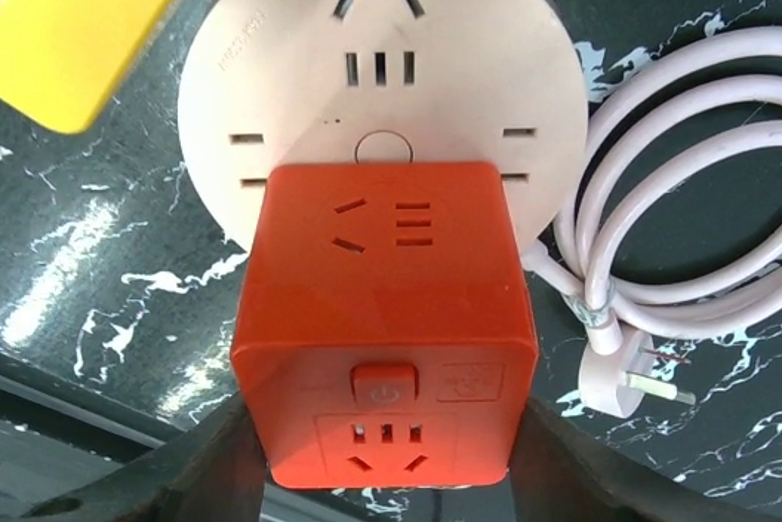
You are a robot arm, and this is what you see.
For a two-finger grasp, how wide is the red plug cube at pixel (387, 312) in cm? Round it. Answer in a sentence.
=> That'd be about 5 centimetres.
I'd like to know the distance between the yellow cube at pixel (34, 17) and the round pink socket at pixel (362, 45). Give it in cm. Round it. Answer in a sentence.
=> They're about 7 centimetres apart.
The yellow cube at pixel (34, 17) or the red plug cube at pixel (387, 312): which one is nearer the camera? Tell me briefly.
=> The yellow cube.
